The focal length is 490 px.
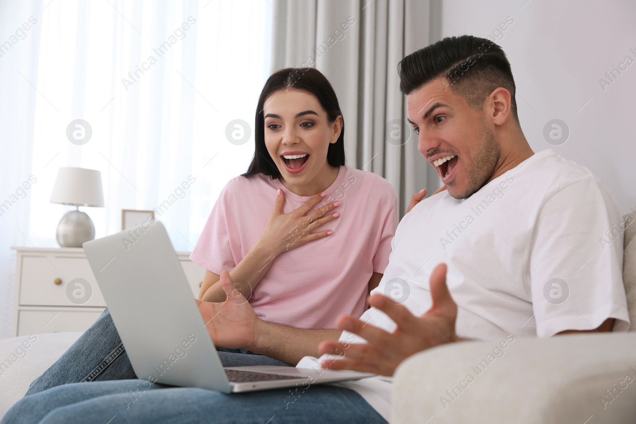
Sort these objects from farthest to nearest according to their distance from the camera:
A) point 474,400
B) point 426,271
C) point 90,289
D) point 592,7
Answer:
point 90,289
point 592,7
point 426,271
point 474,400

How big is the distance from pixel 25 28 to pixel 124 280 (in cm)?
254

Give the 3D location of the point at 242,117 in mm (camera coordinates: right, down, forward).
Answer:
(-429, -541, 2793)

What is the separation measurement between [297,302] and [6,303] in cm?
200

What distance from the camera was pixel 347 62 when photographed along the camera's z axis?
2664mm

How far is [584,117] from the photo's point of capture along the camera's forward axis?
1.25 metres

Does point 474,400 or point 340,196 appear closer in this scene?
point 474,400

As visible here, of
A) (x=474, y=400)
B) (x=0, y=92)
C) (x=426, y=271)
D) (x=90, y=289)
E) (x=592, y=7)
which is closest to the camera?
(x=474, y=400)

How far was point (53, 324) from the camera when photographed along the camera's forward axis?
217 centimetres

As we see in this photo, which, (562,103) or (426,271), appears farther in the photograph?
(562,103)

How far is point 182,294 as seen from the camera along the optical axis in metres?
0.63

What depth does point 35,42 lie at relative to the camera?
2666mm

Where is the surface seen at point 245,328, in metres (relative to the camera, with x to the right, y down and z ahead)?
(-0.17, 0.27, 1.16)

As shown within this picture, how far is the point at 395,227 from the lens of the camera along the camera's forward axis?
1456 mm

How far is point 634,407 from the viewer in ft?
1.77

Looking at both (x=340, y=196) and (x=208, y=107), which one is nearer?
(x=340, y=196)

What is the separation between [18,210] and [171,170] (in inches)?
31.7

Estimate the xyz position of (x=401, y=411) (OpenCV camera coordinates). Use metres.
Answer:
(0.09, 0.20, 0.50)

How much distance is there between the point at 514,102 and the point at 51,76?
99.5 inches

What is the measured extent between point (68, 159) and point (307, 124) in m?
1.76

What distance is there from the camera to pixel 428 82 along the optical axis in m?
1.09

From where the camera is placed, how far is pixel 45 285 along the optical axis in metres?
2.18

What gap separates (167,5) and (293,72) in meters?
1.67
